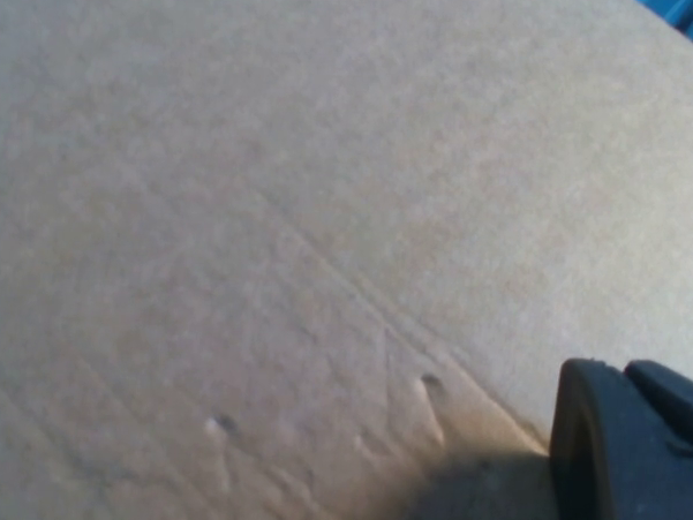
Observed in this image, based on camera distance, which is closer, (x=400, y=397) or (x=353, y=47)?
(x=400, y=397)

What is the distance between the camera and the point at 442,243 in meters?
0.141

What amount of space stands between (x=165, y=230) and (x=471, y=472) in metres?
0.068

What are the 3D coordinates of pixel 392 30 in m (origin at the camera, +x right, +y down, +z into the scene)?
(0.011, -0.057, 0.174)

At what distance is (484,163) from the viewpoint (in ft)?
0.514

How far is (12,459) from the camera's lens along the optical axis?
100 mm

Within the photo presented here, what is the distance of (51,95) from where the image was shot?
13.7 centimetres

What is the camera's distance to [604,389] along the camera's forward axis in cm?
10.5

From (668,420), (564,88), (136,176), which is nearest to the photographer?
(668,420)

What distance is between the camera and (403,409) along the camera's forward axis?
0.391 feet

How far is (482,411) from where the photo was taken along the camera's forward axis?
0.404ft

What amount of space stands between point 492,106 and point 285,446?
0.098 metres

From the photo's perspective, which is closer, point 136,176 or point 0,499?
point 0,499

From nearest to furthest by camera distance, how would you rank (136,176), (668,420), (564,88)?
(668,420), (136,176), (564,88)

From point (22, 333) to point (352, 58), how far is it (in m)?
0.095

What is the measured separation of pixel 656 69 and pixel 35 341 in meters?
0.169

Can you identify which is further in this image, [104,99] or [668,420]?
[104,99]

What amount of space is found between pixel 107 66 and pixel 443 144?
0.072 metres

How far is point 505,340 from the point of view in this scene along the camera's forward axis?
0.434ft

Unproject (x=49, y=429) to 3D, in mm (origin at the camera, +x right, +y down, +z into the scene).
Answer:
(-43, 25, 103)

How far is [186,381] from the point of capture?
0.368 ft

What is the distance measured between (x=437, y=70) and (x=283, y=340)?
8.4 centimetres

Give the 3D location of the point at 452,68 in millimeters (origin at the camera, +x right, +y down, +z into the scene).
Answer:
(26, -47, 172)
